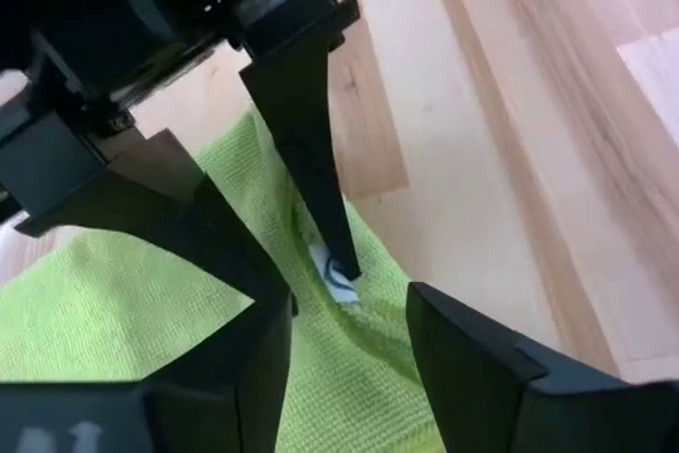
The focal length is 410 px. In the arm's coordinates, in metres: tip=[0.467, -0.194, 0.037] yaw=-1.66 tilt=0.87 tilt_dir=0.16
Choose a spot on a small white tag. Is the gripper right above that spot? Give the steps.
Small white tag: pixel (333, 273)
Going straight down, the gripper lands at: (365, 328)
Gap right in the picture ~ -0.009 m
Gap up in the picture ~ 0.018 m
Picture right, in the arm's axes = (cos(yaw), sin(yaw)) = (cos(-1.66), sin(-1.66)) = (-0.089, -0.996)
Picture up, in the arm's axes = (-sin(yaw), cos(yaw)) = (0.996, -0.089)
Move = gap right * picture right + gap up * picture up = -0.009 * (-0.089, -0.996) + 0.018 * (0.996, -0.089) = (0.019, 0.007) m
New position = tip + move = (0.467, -0.194) + (0.019, 0.007) = (0.486, -0.187) m
Length of the move = sqrt(0.019**2 + 0.007**2) = 0.02025 m
Lined up (within 0.02 m)? 0.02025 >= 0.02, so no
